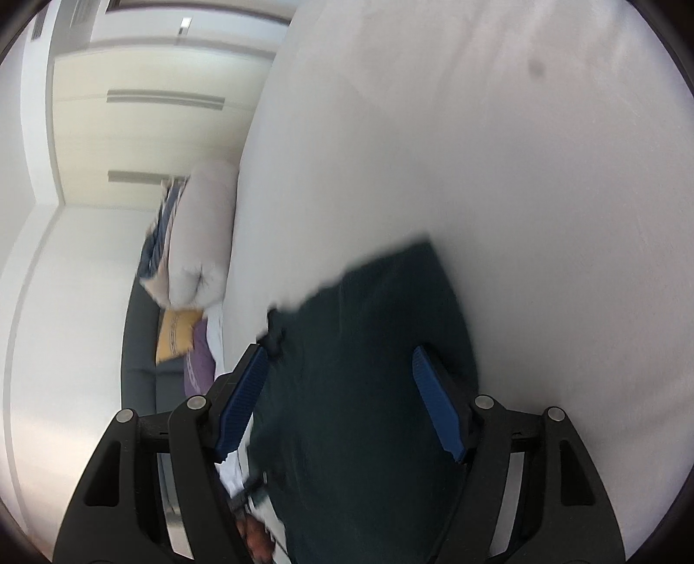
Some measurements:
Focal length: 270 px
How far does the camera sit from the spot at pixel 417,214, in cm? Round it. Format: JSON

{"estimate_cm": 17}

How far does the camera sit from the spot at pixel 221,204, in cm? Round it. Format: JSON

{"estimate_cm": 104}

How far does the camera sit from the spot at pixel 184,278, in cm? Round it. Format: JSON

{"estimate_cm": 97}

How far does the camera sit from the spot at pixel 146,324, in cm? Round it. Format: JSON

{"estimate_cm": 150}

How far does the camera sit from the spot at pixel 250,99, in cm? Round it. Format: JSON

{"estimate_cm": 151}

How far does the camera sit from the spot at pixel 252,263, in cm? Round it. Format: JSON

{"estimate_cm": 65}

